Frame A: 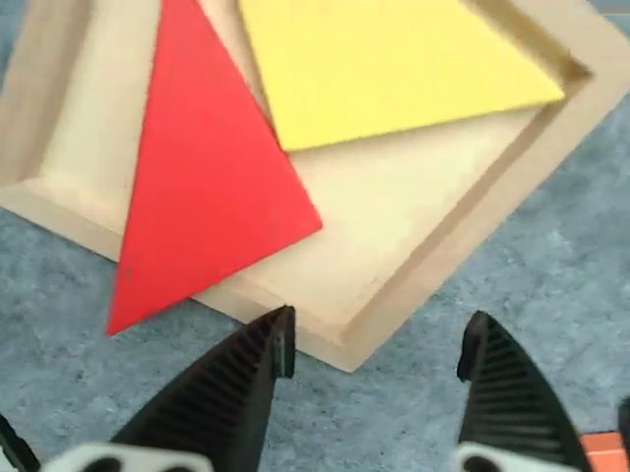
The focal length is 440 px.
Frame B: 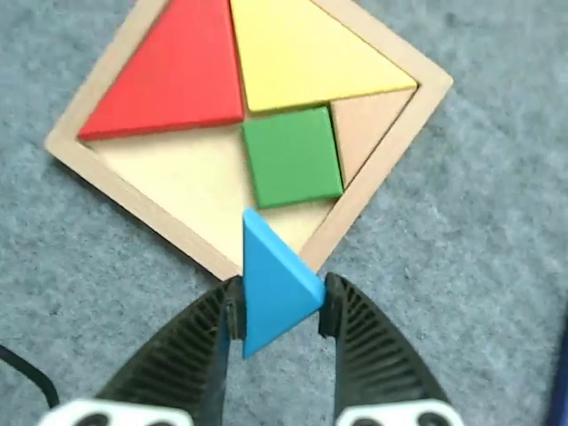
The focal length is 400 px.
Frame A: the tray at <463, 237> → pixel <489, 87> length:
40 millimetres
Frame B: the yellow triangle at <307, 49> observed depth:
158 millimetres
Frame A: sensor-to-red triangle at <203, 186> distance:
113 millimetres
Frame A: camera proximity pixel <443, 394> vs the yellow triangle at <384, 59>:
the yellow triangle at <384, 59>
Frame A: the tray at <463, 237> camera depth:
123 millimetres
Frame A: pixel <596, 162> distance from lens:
122 millimetres
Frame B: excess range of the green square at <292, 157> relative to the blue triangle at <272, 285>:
48 millimetres
